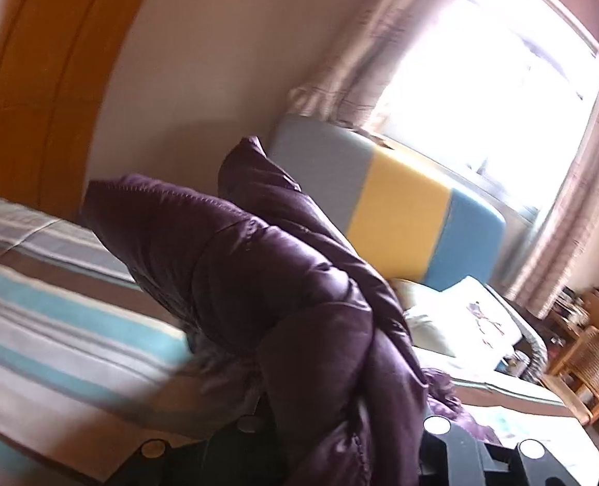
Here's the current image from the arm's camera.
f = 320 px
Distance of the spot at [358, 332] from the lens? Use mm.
Close to 76 millimeters.
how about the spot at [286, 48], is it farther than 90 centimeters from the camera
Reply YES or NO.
YES
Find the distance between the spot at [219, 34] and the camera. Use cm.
Looks like 119.3 centimeters.
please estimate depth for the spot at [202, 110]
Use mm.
Looks like 1315 millimeters.
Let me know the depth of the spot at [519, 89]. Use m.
Somewhere near 1.258 meters.
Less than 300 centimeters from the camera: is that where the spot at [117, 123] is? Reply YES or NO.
YES
